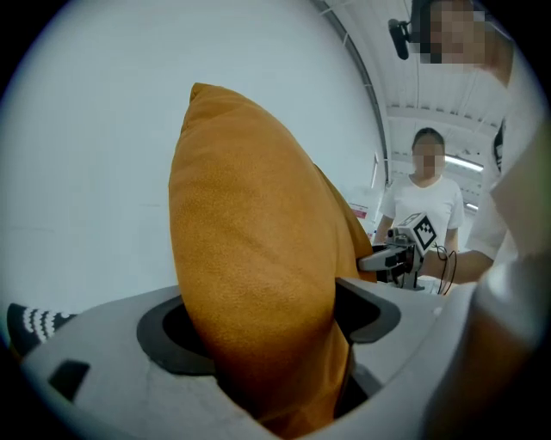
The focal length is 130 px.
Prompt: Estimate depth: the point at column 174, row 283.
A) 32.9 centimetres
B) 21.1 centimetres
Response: A

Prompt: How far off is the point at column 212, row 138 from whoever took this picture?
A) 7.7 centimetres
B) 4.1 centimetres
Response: A

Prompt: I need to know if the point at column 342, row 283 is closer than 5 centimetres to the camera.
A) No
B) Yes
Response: A

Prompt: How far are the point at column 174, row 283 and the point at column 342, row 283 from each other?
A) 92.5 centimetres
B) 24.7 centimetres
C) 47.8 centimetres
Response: C

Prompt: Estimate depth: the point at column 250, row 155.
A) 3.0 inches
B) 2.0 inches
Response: A

